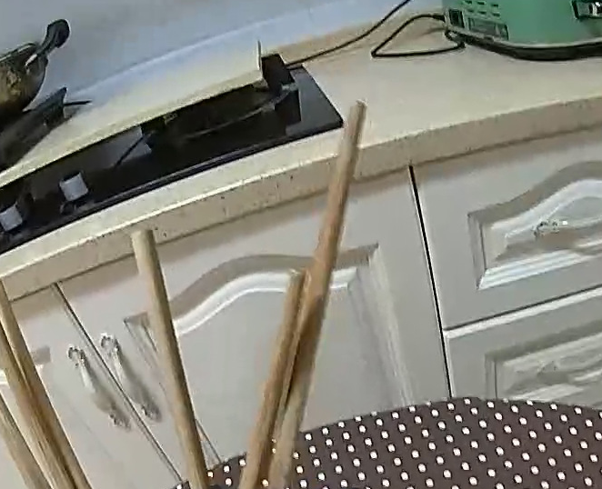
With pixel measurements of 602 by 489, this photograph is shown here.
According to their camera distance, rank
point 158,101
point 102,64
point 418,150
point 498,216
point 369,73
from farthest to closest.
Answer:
point 102,64 → point 369,73 → point 158,101 → point 498,216 → point 418,150

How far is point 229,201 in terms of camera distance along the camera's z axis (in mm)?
552

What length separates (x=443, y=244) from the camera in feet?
1.987

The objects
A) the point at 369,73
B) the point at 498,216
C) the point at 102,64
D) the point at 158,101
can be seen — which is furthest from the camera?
the point at 102,64

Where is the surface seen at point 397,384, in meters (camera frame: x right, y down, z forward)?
(0.125, 0.175, 0.694)

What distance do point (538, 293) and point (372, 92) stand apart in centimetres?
32.6

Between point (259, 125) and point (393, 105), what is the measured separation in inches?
6.46

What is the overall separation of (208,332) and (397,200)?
0.258 m

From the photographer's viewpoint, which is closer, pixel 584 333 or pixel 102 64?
pixel 584 333

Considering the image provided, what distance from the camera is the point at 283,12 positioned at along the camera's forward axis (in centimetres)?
100.6

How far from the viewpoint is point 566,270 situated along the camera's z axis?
63.5 cm

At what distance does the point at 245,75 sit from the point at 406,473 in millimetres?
480

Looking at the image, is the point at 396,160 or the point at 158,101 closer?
the point at 396,160

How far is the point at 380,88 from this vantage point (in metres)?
0.711

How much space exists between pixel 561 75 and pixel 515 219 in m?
0.194

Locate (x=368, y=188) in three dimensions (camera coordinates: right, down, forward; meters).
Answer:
(0.068, -0.058, 0.567)

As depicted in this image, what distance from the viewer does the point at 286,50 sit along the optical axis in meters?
1.019

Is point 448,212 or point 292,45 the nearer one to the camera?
point 448,212

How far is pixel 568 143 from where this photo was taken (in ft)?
1.828

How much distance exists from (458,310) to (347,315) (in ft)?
0.443

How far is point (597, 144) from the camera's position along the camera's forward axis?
56.0cm

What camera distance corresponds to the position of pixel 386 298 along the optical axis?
63.1 cm

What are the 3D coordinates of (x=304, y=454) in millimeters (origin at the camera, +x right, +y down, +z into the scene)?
(2, 133, 340)
